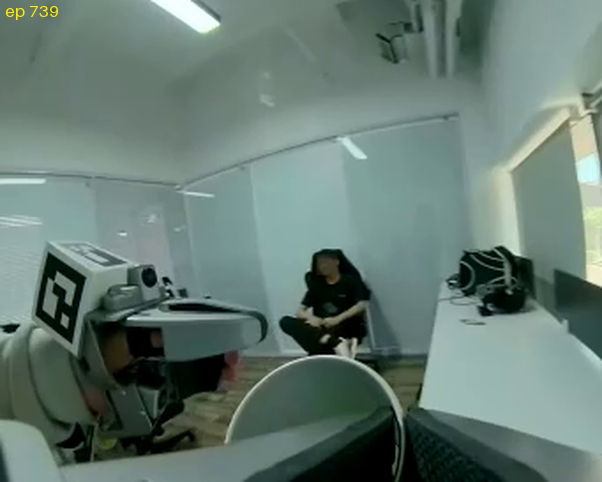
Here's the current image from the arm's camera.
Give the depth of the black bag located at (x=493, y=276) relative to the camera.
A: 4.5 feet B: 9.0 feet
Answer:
A
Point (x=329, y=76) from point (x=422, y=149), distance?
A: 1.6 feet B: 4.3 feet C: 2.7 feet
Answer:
B
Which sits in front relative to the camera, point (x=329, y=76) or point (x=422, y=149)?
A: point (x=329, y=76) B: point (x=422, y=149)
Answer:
B
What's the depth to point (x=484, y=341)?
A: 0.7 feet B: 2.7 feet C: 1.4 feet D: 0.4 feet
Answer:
B
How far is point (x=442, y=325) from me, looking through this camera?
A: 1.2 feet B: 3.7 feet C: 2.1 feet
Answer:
B
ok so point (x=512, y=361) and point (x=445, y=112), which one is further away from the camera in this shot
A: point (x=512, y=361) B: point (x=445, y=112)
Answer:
B
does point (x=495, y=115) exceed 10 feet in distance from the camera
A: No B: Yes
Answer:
A
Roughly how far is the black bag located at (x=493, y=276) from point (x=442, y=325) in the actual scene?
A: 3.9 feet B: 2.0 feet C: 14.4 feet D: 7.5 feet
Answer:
B
